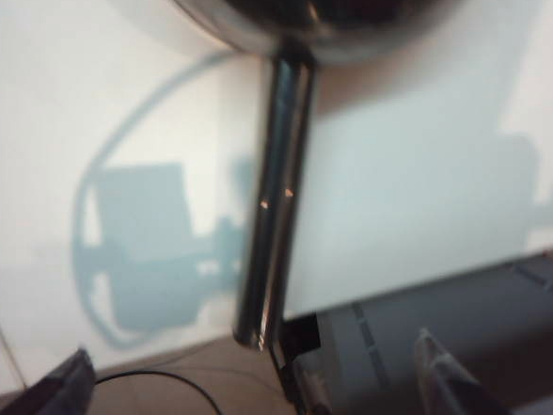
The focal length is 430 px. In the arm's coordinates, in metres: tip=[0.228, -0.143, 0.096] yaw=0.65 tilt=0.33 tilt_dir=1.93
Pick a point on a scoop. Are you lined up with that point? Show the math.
Scoop: pixel (304, 15)
Where the gripper would land: (253, 269)
Error right in the picture: about 0.013 m
Error up in the picture: about 0.078 m
Picture right, in the arm's axes = (cos(yaw), sin(yaw)) = (cos(0.65), sin(0.65)) = (0.796, 0.605)
Picture up, in the arm's axes = (-sin(yaw), cos(yaw)) = (-0.605, 0.796)
Move = error right * picture right + error up * picture up = 0.013 * (0.796, 0.605) + 0.078 * (-0.605, 0.796) = (-0.037, 0.070) m
Goal = tip + move = (0.228, -0.143) + (-0.037, 0.070) = (0.191, -0.073) m
Distance to move = sqrt((-0.037)^2 + 0.070^2) = 0.079 m
Lined up (within 0.02 m)? 0.079 >= 0.02, so no
